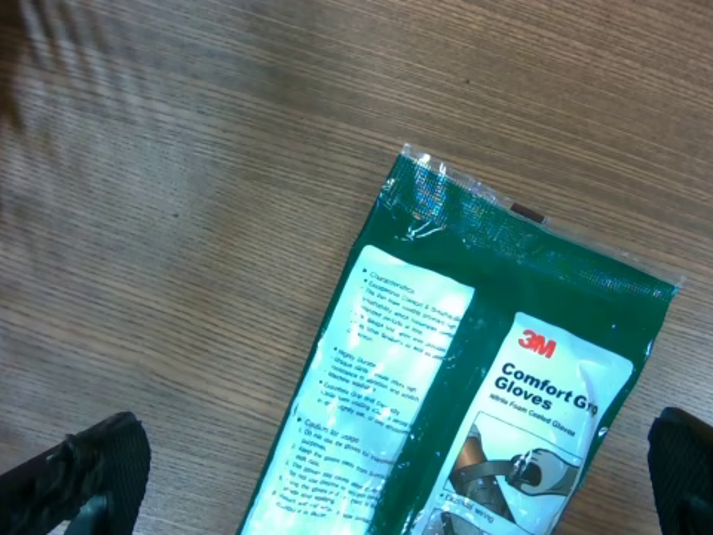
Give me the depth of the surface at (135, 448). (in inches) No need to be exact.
4 inches
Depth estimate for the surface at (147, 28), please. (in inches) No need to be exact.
9 inches
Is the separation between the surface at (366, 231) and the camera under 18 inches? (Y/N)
Y
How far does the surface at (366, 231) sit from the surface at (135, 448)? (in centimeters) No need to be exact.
13 centimeters
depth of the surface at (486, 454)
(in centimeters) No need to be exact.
20 centimeters
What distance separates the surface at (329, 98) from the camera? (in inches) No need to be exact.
9 inches
